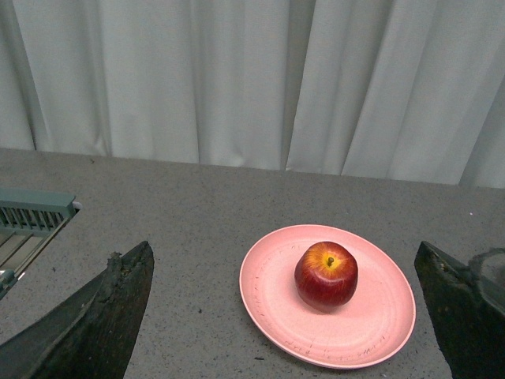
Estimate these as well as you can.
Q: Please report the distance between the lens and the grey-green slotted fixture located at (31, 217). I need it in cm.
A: 61 cm from the camera.
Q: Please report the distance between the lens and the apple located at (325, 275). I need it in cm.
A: 37 cm from the camera.
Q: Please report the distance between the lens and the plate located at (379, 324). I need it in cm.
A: 39 cm from the camera.
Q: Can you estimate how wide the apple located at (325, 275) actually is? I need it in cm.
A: Best guess: 7 cm.
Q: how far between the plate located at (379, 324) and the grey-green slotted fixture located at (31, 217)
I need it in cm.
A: Just about 63 cm.
